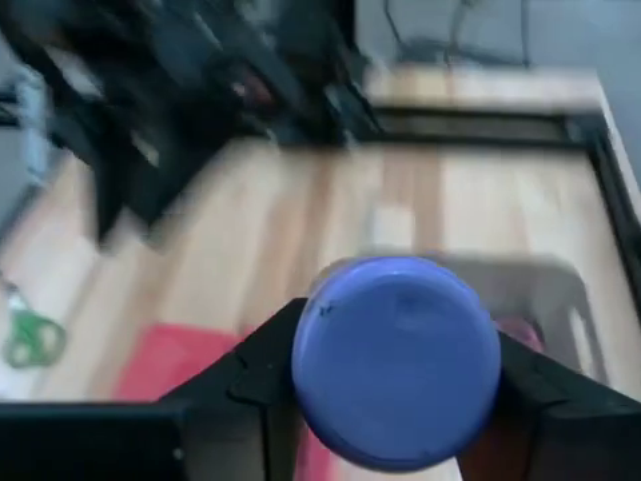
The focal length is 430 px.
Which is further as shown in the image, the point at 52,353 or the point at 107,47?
the point at 52,353

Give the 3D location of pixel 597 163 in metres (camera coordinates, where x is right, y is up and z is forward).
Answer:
(0.349, 0.097, 0.536)

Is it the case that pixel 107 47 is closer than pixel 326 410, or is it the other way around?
pixel 326 410

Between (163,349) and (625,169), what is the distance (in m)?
0.558

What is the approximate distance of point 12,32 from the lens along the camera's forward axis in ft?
1.750

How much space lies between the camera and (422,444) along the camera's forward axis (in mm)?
68

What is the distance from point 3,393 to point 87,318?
99 mm

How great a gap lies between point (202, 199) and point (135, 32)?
0.336m

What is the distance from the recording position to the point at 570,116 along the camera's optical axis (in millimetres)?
573

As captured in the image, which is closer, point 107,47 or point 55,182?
point 107,47

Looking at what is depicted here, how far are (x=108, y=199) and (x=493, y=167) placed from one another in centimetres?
45.9

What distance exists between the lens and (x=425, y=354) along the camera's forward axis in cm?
6.8

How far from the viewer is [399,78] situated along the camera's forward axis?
664 mm

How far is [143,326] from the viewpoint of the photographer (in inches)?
18.17

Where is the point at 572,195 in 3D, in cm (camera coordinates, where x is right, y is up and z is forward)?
(30.4, 5.4, 51.6)

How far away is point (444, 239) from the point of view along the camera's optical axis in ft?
1.627

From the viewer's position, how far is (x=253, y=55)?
0.683 ft
